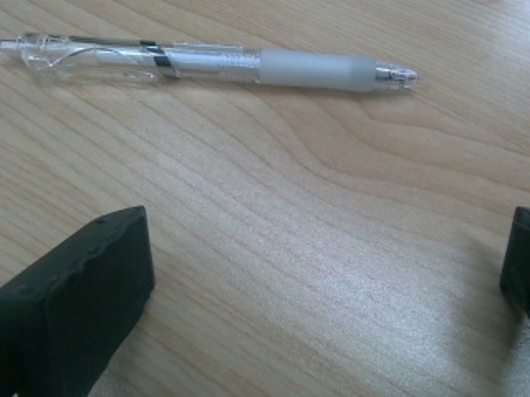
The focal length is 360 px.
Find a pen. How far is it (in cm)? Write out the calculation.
Position in the image: (67, 57)
Opposite edges: (5, 54), (418, 79)
Span in the image = √((418 - 5)² + (79 - 54)²) = 414 px
Actual span ≈ 14.7 cm
Depth = focal length · actual span / span in the image = 360 · 14.7 / 414 = 12.8 cm
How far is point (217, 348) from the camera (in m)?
0.09
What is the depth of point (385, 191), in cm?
11.0
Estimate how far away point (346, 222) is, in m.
0.11
